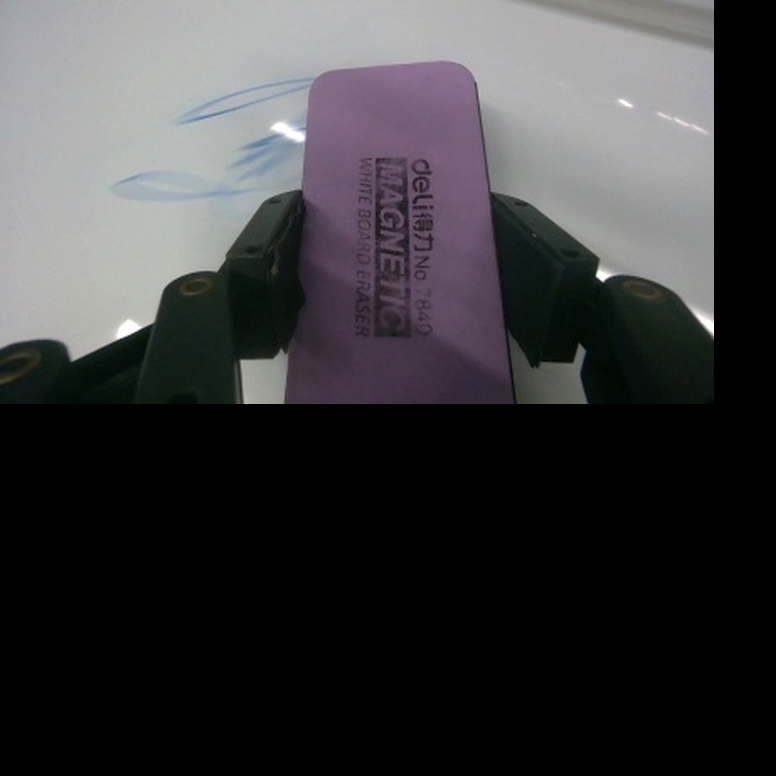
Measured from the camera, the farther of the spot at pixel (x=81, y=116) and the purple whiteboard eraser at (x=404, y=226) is the spot at pixel (x=81, y=116).
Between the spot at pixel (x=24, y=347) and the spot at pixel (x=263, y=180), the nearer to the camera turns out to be the spot at pixel (x=24, y=347).
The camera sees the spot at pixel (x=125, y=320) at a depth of 12.5 cm.
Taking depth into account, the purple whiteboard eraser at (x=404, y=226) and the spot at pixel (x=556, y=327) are 3.6 cm apart.
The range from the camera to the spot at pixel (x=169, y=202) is 13.8 cm.
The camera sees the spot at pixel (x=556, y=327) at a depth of 7.0 cm.
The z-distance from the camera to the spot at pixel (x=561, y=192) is 12.2 cm.
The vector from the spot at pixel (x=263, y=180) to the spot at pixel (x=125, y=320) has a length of 6.7 cm.
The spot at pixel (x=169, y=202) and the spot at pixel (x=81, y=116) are 6.5 cm apart.
